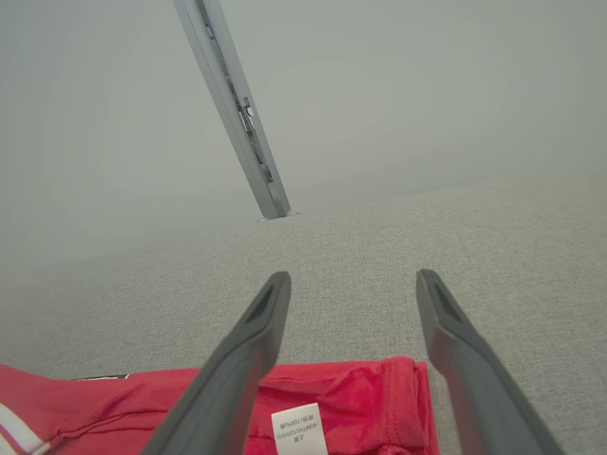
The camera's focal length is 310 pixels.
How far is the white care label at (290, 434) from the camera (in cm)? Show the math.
Real size ≈ 2.5 cm
Endpoints: (274, 438), (322, 428)
Size in the image = √((322 − 274)² + (438 − 428)²) = 49 px
Distance = focal length × real size / size in the image = 310 × 2.5 / 49 = 15.8 cm
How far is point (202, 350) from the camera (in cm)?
25.4
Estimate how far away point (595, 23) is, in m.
0.508
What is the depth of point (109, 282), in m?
0.391
